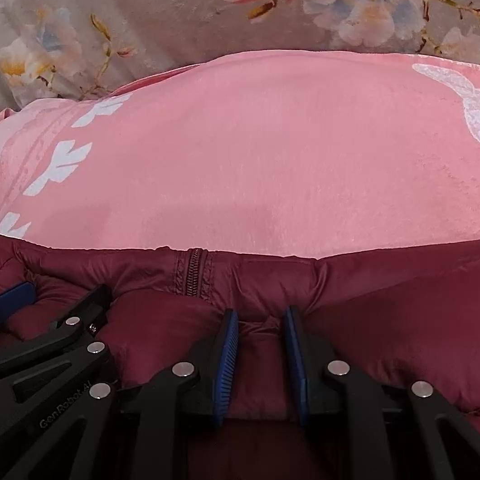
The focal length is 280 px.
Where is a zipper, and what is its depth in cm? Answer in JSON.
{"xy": [196, 261], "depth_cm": 13.8}
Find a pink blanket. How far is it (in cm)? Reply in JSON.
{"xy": [272, 153], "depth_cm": 23.2}
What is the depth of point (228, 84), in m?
0.33
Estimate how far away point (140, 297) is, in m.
0.13
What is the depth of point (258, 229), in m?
0.18
